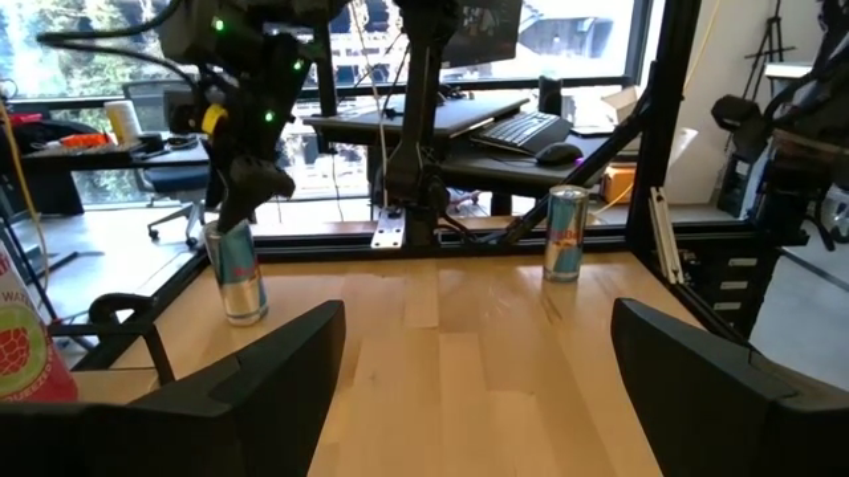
<question>Determine whether the red aluminium drink can located at (36, 382) is positioned to the right of the gripper in the frame. Return a boolean.</question>
<answer>False</answer>
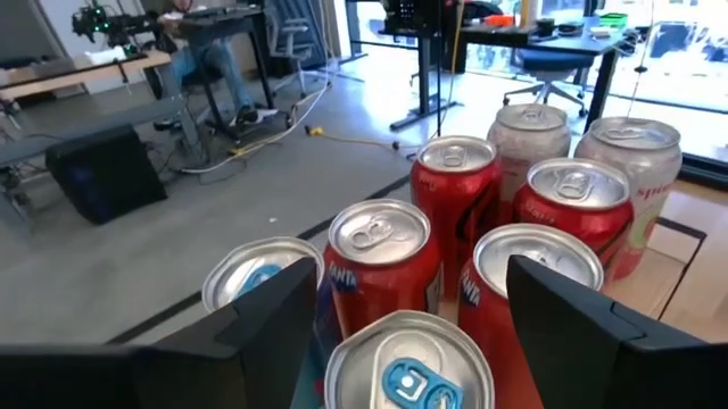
<question>Determine whether the blue can located at (258, 259) is positioned to the right of the gripper in the frame. Return a boolean.</question>
<answer>False</answer>
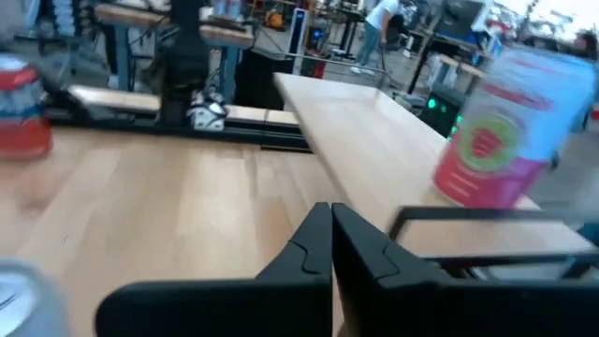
<question>Determine whether the red can located at (25, 135) is positioned to the right of the gripper in the frame. Return a boolean.</question>
<answer>False</answer>
